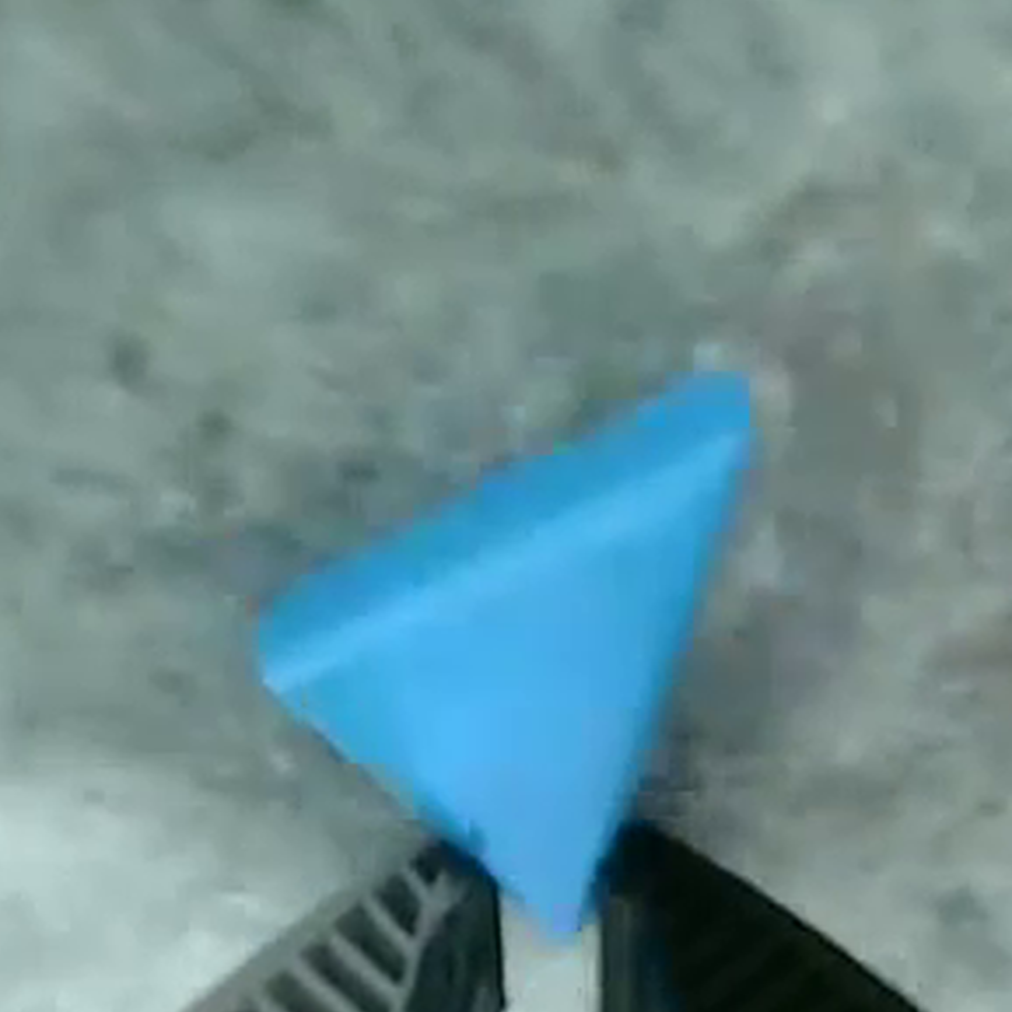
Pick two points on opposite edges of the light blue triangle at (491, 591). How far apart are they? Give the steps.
True size ≈ 2.2 cm
Opposite edges: (369, 543), (675, 665)
Size in the image = sqrt((675 - 369)^2 + (665 - 543)^2) = 329 px
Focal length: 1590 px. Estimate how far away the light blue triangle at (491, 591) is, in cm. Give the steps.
Depth = focal length * true size / size in the image = 1590 * 2.2 / 329 = 10.6 cm
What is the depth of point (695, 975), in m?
0.11
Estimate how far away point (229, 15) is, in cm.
8.7
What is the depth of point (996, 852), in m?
0.14
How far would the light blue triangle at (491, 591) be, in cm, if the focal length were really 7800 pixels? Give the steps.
Depth = focal length * true size / size in the image = 7800 * 2.2 / 329 = 52.2 cm
